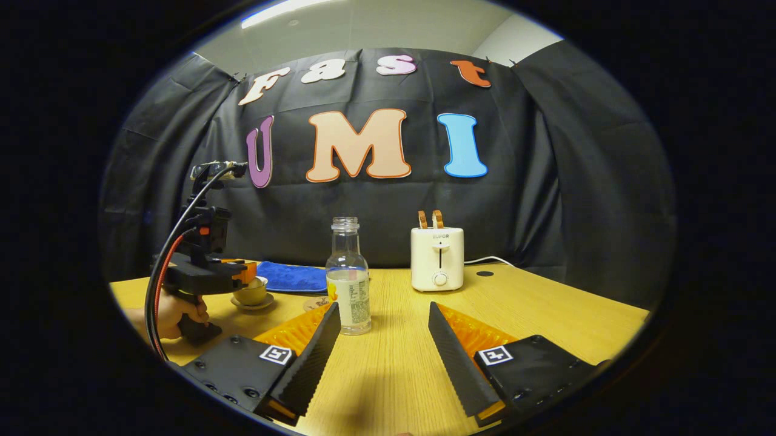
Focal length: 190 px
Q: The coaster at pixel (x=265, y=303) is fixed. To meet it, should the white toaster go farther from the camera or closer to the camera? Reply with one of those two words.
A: Closer
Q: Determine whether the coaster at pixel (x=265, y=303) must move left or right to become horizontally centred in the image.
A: Right
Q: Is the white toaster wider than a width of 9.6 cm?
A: Yes
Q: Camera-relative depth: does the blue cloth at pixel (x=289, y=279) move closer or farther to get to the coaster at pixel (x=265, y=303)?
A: Closer
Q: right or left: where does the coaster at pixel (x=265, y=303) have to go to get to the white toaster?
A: Right
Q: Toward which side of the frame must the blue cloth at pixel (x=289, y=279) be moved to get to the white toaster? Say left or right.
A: Right
